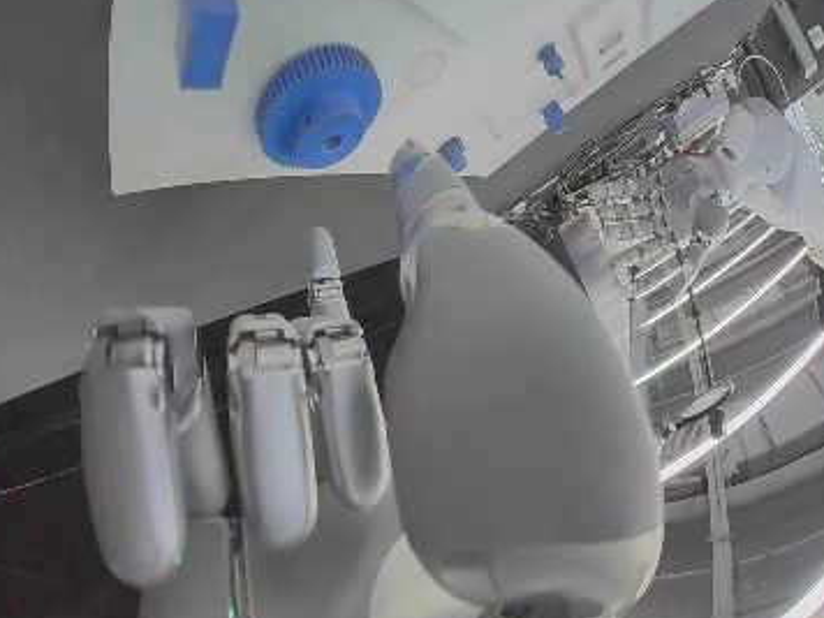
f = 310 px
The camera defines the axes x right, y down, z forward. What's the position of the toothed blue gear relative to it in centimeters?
-3.7, -5.8, 12.0
